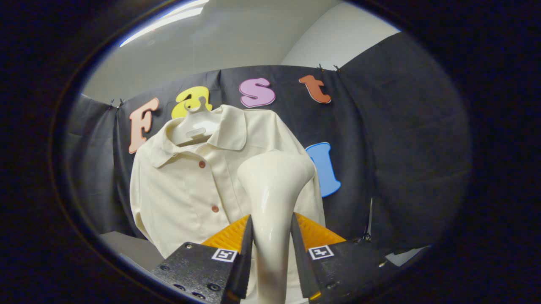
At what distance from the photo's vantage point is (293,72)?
0.800 meters

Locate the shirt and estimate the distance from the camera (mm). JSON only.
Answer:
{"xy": [198, 185], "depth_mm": 222}

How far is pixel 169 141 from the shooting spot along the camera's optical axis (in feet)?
0.745

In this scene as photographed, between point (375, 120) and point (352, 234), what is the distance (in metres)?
0.831

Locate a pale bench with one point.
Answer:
(127,246)

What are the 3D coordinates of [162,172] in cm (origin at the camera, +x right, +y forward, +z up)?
(-22.1, 21.2, -3.4)

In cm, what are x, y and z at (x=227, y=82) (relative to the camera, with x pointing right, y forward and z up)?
(-26.8, 67.2, 50.9)

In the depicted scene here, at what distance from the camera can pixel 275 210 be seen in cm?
11.9

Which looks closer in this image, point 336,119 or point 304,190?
point 304,190

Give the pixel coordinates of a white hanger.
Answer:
(195, 126)

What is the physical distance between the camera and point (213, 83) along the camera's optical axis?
645 millimetres

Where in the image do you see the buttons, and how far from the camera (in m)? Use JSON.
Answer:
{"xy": [214, 208], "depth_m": 0.215}

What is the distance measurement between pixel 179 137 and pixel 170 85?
732 mm

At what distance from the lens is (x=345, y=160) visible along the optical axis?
0.675 m

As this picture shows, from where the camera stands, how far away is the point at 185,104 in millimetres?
561

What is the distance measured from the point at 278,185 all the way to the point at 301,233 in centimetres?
5.7

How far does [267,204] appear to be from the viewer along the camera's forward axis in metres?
0.123

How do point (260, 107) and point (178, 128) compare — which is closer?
point (178, 128)

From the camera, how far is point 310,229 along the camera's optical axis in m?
0.096

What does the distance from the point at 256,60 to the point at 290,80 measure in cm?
154.1

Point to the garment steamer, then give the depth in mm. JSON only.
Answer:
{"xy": [272, 202], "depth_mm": 124}

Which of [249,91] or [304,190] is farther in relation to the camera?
[249,91]
